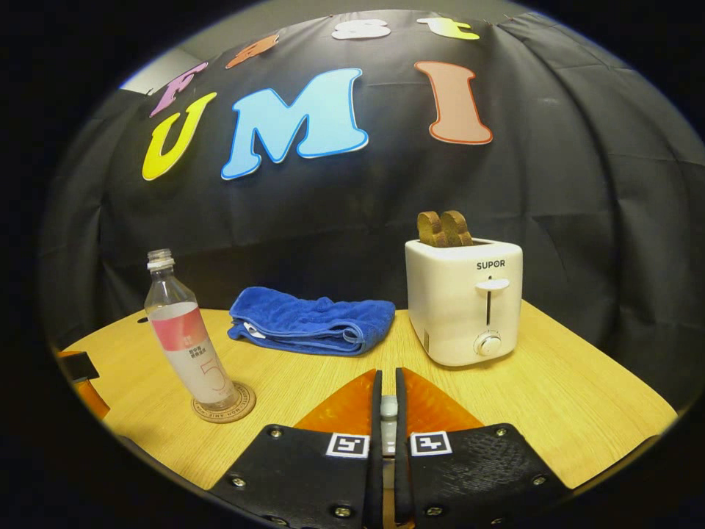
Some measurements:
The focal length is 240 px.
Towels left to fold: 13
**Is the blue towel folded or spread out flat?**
The blue towel is folded.

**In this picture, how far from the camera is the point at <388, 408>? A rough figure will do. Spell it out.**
nine centimetres

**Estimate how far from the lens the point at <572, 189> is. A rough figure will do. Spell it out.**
thirty-three centimetres

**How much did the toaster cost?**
Can't tell from the photo.

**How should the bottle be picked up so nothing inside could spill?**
Grip it gently and keep it upright.

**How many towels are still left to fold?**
13 towels

